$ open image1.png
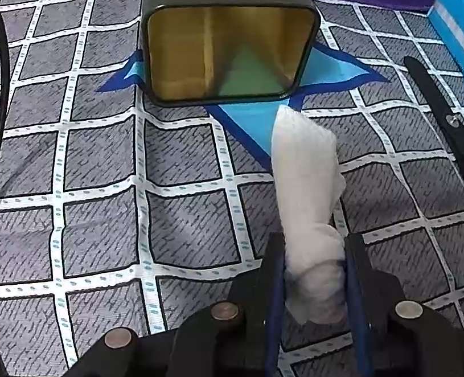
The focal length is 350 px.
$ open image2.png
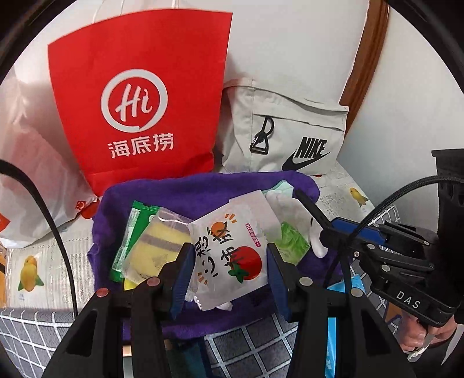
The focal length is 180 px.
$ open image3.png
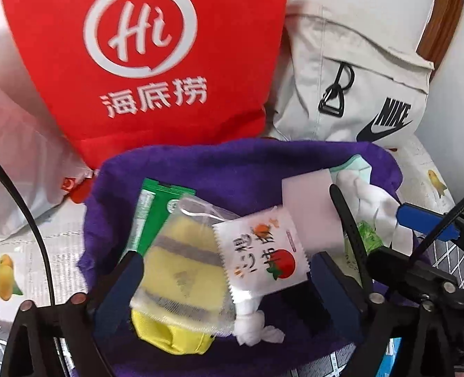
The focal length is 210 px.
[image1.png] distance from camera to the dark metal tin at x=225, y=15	5 in
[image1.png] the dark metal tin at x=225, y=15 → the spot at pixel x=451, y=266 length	6 in
